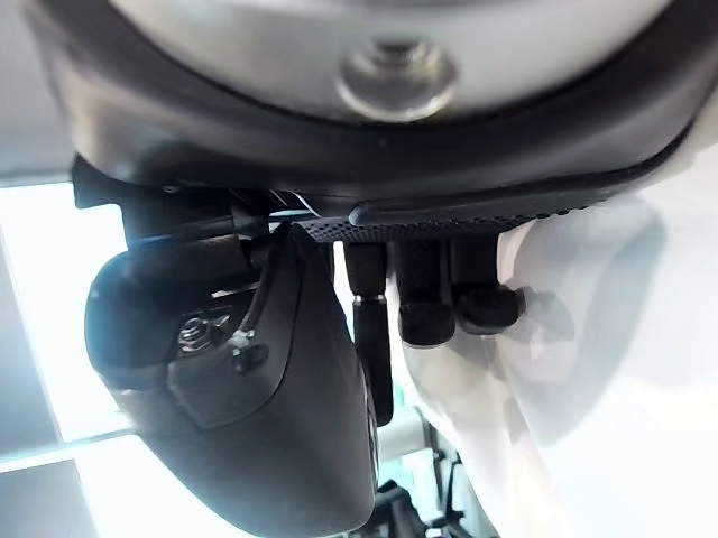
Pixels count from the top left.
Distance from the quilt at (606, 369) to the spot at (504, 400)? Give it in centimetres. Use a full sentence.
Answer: As the crow flies, the spot at (504, 400) to the quilt at (606, 369) is 4.9cm.
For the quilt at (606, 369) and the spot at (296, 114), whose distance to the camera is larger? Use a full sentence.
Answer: From the camera's viewpoint, the farther of the quilt at (606, 369) and the spot at (296, 114) is the quilt at (606, 369).
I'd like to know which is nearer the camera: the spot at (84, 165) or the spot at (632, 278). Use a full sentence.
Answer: Between the spot at (84, 165) and the spot at (632, 278), the lens is nearest to the spot at (84, 165).
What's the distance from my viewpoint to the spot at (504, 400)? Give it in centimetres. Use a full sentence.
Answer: The spot at (504, 400) lies at roughly 14.3cm from the camera.
